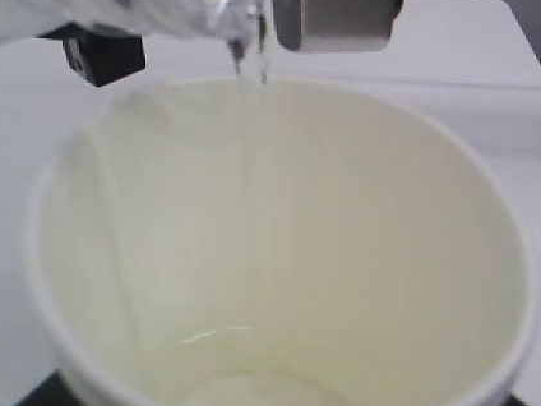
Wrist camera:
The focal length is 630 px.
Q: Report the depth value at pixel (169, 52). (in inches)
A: 17 in.
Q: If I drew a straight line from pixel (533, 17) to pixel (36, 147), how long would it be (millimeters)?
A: 1728 mm.
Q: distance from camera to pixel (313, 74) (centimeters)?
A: 41 cm.
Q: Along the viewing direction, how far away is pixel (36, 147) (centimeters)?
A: 33 cm.
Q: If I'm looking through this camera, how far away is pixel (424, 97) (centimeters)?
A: 38 cm.
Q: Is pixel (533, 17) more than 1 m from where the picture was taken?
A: Yes.
